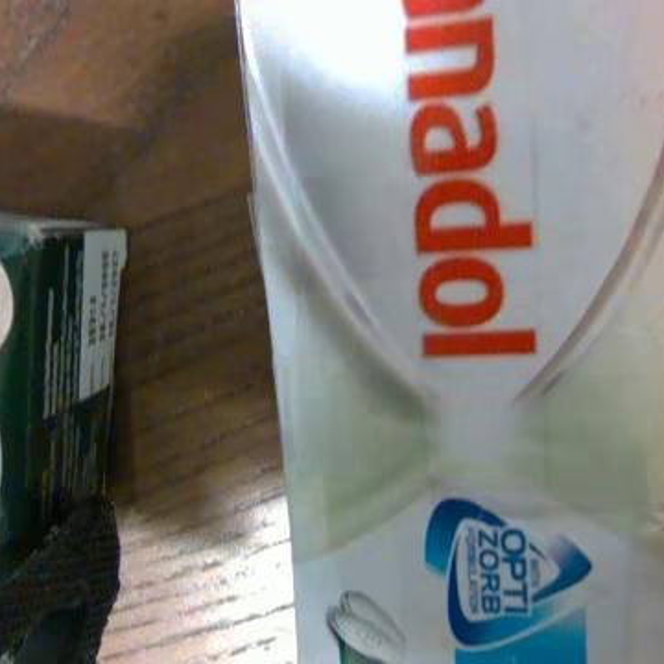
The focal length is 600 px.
Estimate the sideways and vertical offset of the white carton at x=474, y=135 from the gripper's line of sight. In centimetres, please. Answer: 1.0 centimetres right, 6.4 centimetres up
What depth would a depth sensor at the camera report for the white carton? In centimetres, please. Answer: 5.9 centimetres
